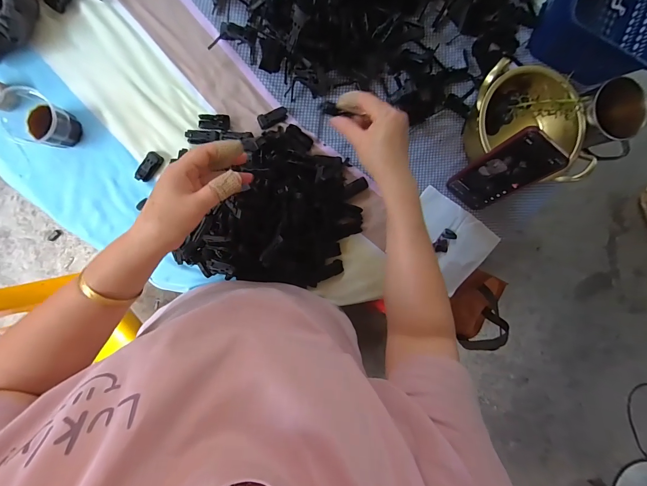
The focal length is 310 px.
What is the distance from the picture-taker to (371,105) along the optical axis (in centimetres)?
35.6

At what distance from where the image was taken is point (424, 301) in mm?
359

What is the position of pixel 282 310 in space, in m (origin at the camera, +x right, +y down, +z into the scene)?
(-0.043, 0.070, 0.328)

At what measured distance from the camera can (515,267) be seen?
1491 millimetres

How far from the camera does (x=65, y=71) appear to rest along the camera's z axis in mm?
463

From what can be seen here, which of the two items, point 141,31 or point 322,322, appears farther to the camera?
point 141,31

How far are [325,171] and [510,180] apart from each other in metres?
0.28

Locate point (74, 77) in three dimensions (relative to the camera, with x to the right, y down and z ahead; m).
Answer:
(-0.368, -0.244, 0.464)

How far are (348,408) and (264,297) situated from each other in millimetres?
159

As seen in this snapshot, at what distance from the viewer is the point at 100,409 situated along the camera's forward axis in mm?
189

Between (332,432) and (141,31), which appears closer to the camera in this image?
(332,432)

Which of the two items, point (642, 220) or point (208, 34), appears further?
point (642, 220)

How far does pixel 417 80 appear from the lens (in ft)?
1.72

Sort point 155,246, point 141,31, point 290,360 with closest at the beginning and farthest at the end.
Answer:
point 290,360 < point 155,246 < point 141,31

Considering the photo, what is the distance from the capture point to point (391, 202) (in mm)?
368

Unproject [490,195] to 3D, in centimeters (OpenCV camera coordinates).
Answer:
(27.3, -7.7, 51.3)

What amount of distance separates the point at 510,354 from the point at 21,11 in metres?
1.86

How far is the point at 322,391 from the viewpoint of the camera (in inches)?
8.85

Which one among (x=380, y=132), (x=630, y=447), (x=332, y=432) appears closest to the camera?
(x=332, y=432)

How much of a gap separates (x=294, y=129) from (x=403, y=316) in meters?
0.33

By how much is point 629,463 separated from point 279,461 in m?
2.43

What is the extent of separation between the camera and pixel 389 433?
212 millimetres

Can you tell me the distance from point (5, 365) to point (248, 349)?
21.7 cm
